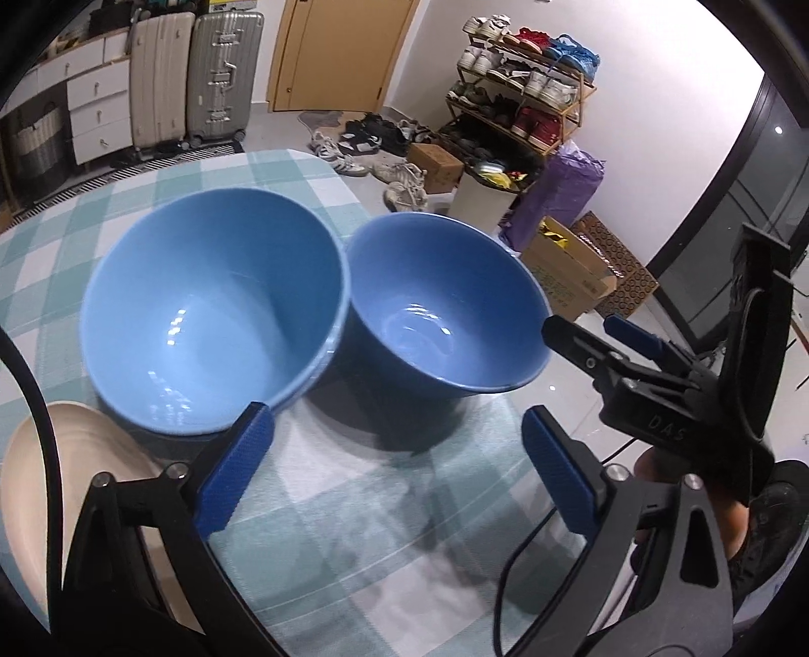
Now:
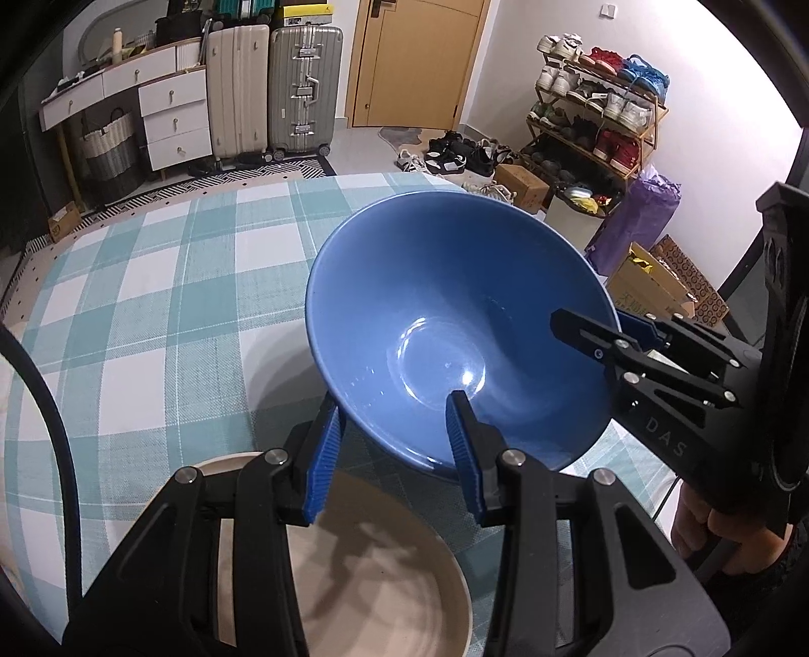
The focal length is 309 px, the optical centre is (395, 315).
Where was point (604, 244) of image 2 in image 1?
[520, 221]
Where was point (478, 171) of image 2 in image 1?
[393, 151]
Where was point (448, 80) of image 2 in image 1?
[374, 63]
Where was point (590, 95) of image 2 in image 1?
[511, 73]
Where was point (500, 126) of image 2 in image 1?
[423, 107]
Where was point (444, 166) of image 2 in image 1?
[357, 147]
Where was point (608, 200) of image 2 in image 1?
[522, 175]
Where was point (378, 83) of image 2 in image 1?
[302, 67]
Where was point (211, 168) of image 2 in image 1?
[131, 158]
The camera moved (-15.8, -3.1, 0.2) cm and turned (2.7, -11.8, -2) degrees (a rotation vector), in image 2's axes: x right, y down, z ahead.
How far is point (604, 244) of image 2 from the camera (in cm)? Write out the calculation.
In image 1: (520, 221)
Lens distortion: too large to triangulate
Depth by eye: about 144.4 cm
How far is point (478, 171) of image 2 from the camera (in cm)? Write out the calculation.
In image 1: (393, 151)
Lens distortion: too large to triangulate
Depth by eye: about 190.2 cm
